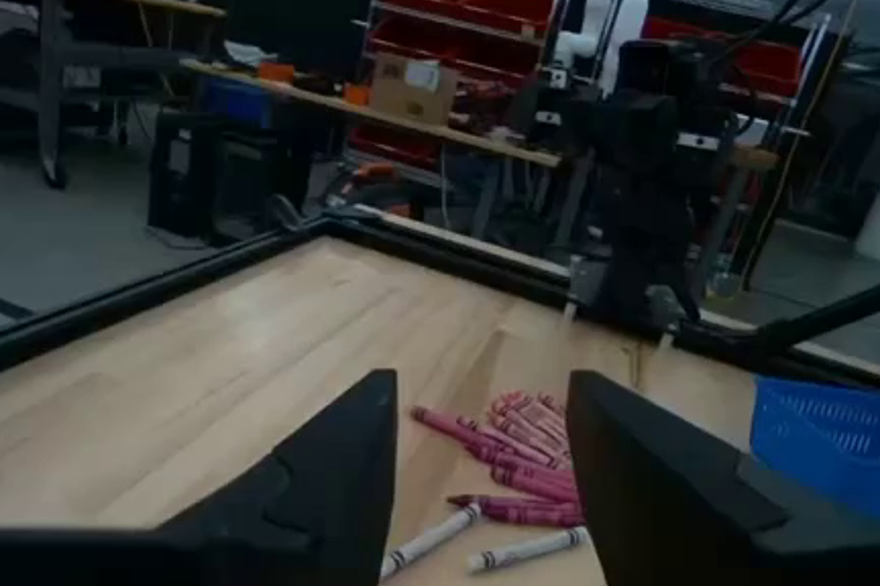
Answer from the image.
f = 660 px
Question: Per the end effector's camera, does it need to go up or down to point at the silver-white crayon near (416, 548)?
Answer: To point right at the silver-white crayon near (416, 548), the image-frame shift for the gripper is down.

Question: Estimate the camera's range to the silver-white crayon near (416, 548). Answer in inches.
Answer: The silver-white crayon near (416, 548) is at a depth of 13.2 in.

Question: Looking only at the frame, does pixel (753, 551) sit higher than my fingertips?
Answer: No.

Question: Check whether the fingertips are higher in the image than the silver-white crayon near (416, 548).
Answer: Yes.

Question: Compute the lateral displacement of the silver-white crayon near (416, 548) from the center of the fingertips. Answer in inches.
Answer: For the fingers to line up with the silver-white crayon near (416, 548), the hand should shift 0.6 in left.

